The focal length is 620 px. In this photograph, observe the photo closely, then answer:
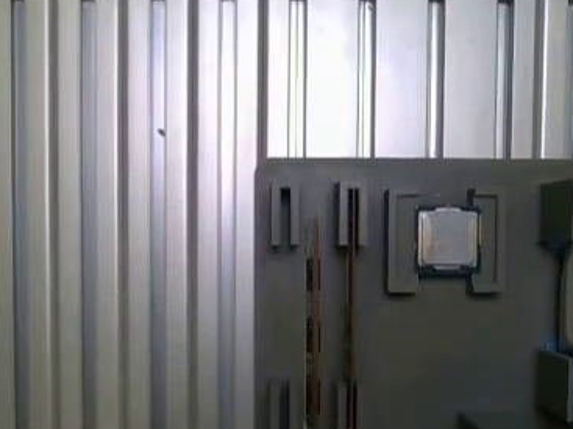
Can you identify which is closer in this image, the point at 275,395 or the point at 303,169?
the point at 275,395

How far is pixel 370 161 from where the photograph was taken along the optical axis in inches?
13.81

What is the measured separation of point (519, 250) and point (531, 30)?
0.124 meters

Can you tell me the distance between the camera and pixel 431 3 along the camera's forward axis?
36.7 centimetres

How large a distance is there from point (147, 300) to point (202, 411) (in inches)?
2.80

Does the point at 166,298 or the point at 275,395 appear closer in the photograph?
the point at 275,395

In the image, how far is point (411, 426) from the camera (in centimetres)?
34.2

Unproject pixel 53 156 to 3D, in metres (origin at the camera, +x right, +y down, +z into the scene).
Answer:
(-0.132, -0.032, 0.350)

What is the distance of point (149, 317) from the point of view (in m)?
0.346

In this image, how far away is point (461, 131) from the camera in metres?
0.358

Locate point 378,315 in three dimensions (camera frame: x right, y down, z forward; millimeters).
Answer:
(52, 57, 345)

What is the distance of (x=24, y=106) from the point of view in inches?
13.86

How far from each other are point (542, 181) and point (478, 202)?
4.2 centimetres

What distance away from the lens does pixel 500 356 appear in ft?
1.135

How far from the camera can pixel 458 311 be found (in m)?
0.347

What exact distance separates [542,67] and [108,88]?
9.66 inches
